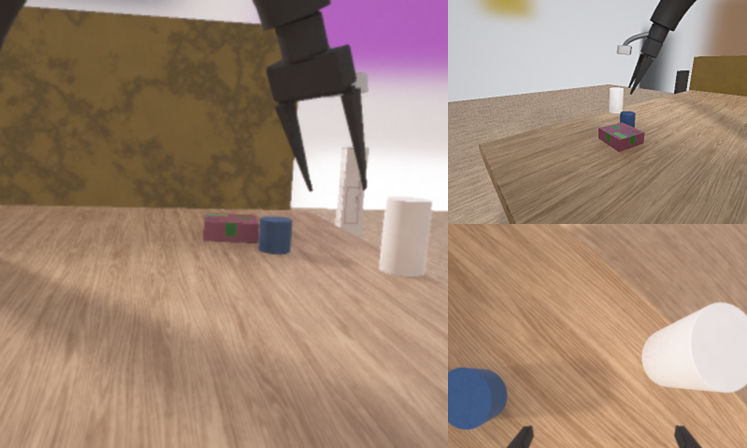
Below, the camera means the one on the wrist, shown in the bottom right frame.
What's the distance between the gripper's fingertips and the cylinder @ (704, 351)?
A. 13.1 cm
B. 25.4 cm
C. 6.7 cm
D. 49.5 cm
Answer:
C. 6.7 cm
